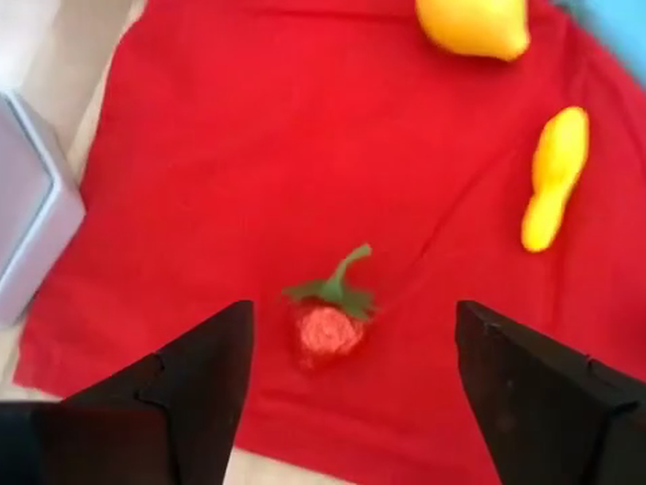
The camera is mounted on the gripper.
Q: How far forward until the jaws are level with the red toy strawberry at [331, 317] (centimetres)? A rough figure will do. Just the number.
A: 5
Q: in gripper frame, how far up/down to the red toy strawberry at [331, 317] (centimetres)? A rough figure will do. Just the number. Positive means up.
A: -3
